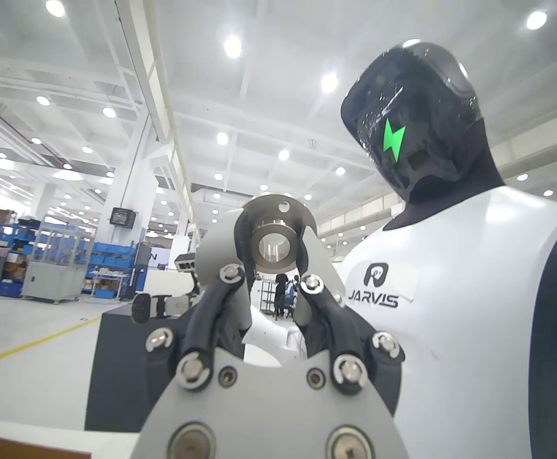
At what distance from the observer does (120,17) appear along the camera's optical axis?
289.7 cm

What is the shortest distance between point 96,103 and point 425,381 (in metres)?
7.40

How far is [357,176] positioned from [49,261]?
8.85 metres

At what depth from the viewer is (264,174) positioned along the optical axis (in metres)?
7.56

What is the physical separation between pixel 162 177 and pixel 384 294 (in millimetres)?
8211

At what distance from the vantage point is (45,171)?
19.965ft

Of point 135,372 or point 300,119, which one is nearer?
point 135,372

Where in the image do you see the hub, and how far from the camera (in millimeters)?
(274, 237), 138 millimeters

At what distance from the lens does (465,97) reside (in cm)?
24.7

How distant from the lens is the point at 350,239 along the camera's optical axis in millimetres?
8420

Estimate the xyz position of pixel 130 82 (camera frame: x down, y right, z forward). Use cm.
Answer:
(-335.2, -314.6, 438.9)

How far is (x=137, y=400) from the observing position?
0.96 metres

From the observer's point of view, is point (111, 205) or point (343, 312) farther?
point (111, 205)

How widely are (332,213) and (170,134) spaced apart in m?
6.47

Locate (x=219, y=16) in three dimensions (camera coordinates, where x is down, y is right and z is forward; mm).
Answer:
(-3806, -918, 3406)

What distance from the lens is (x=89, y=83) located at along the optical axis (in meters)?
4.42

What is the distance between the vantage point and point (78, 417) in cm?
143.4

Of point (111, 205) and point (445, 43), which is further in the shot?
point (111, 205)
